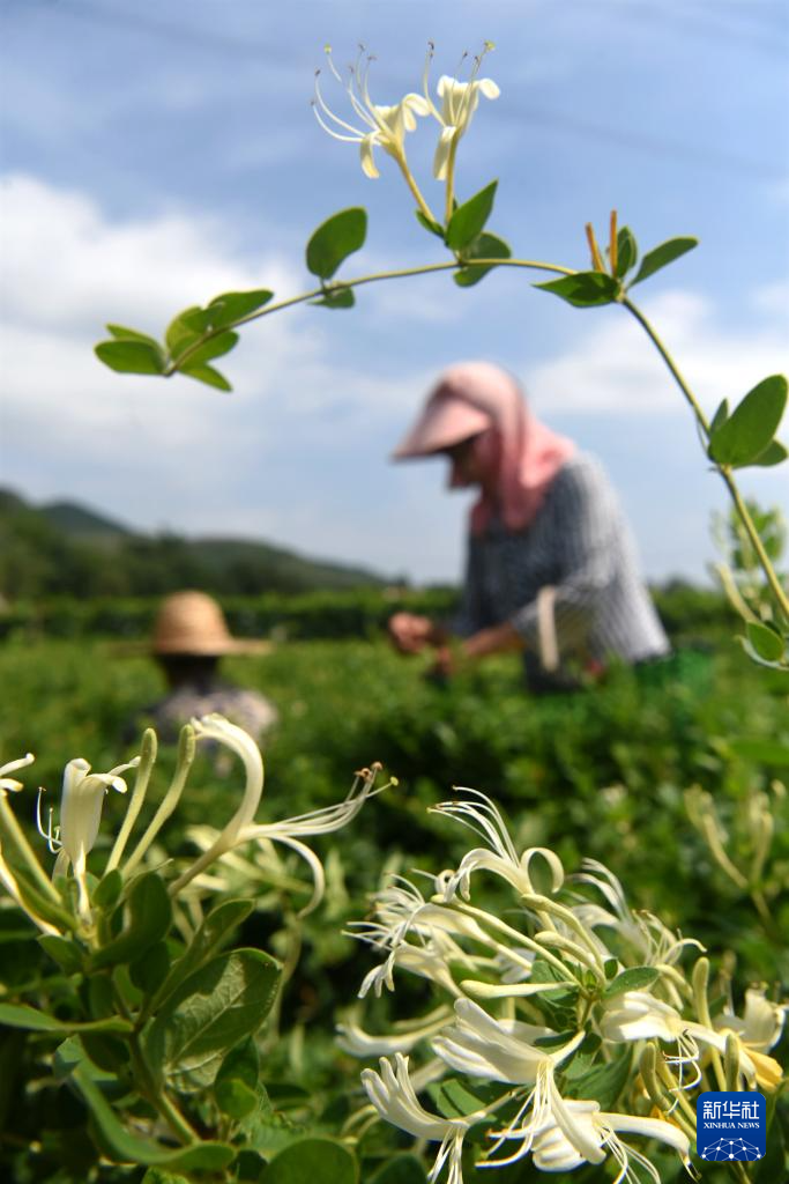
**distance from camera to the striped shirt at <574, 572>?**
About 4.00 m

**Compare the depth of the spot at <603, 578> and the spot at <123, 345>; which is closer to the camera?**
The spot at <123, 345>

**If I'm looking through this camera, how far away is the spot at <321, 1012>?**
About 2.77 m

